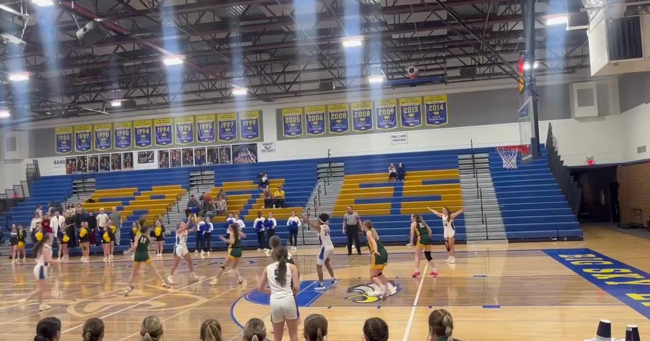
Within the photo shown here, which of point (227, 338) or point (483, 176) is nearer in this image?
point (227, 338)

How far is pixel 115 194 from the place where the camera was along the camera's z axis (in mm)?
27016

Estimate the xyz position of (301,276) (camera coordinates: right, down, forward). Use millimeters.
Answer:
(-582, 2689, 12258)

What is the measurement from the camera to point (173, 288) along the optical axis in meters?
11.4

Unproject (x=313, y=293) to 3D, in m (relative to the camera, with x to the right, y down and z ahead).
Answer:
(-0.23, 2.52, 9.93)

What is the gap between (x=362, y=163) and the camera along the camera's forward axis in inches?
1020

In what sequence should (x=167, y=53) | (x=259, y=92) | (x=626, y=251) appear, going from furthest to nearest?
1. (x=259, y=92)
2. (x=167, y=53)
3. (x=626, y=251)

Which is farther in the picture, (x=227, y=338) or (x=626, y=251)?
(x=626, y=251)

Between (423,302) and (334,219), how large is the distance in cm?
1249

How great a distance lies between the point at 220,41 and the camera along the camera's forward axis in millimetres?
18703

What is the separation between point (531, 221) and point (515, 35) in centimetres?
733

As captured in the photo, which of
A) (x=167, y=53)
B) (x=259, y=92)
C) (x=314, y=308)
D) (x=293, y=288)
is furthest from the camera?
(x=259, y=92)

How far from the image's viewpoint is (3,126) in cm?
2978

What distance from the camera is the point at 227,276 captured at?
42.6ft

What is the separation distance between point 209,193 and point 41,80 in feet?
32.4

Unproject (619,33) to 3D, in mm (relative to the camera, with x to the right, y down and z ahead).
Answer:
(5730, -2673, 9445)

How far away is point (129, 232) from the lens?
2267cm

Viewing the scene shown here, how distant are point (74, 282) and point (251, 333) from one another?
38.0 feet

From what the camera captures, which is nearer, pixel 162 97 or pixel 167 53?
pixel 167 53

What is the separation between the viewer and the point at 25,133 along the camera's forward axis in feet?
101

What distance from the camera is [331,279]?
11539mm

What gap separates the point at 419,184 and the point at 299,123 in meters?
8.21

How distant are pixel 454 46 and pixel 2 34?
16312 millimetres
